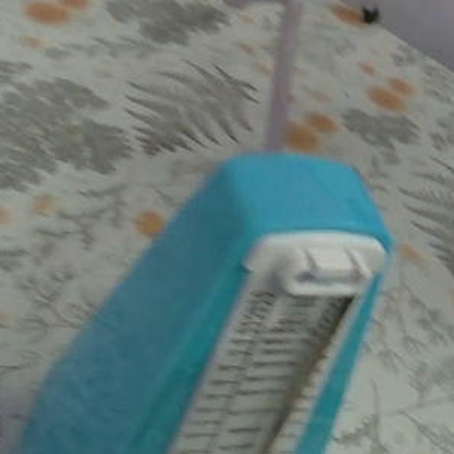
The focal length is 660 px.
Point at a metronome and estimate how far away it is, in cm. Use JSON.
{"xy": [212, 343], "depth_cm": 15.1}
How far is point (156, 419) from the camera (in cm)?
16.4
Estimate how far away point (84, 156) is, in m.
0.442
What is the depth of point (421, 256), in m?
0.466
